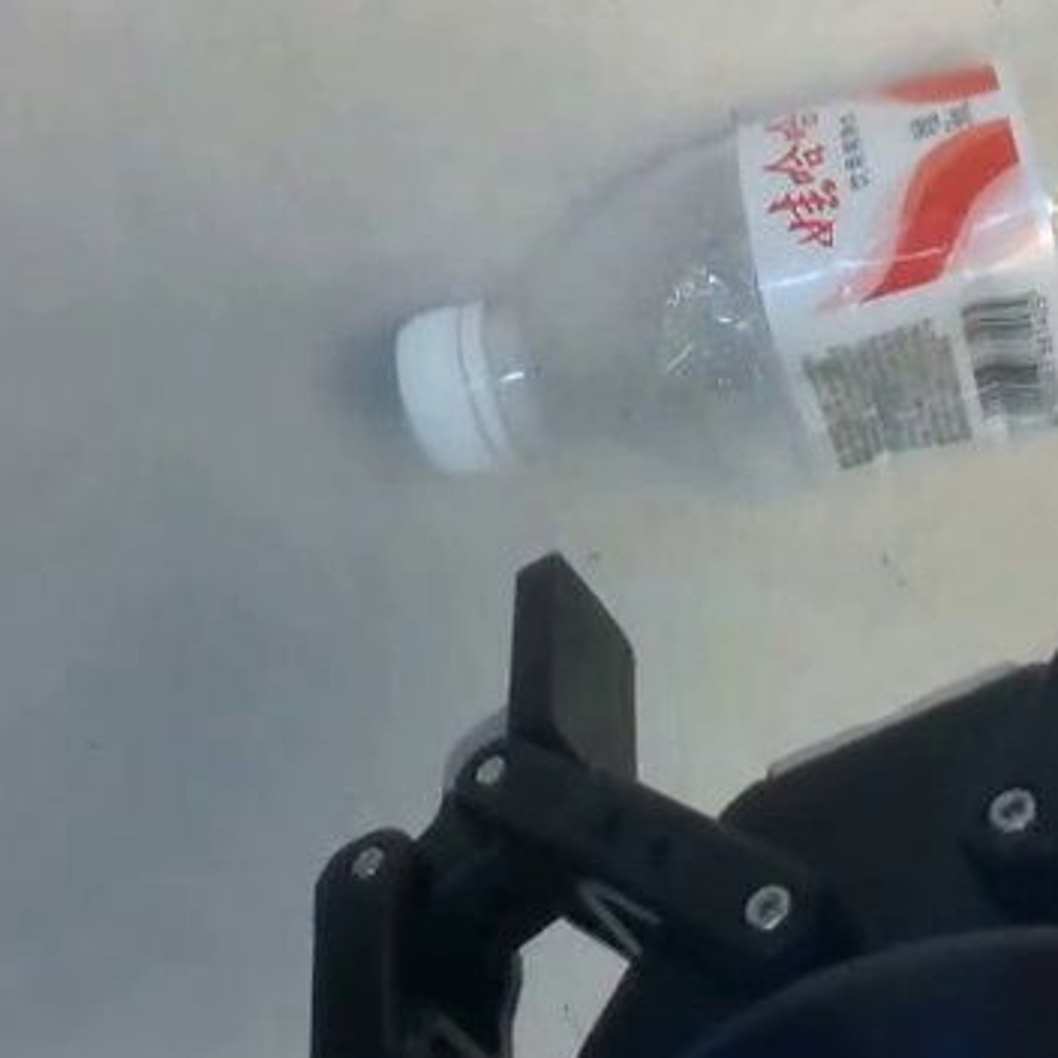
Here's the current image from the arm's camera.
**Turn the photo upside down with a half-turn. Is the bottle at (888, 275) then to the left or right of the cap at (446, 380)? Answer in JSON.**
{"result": "left"}

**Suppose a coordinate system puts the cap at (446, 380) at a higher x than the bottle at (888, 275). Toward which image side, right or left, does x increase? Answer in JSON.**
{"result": "left"}

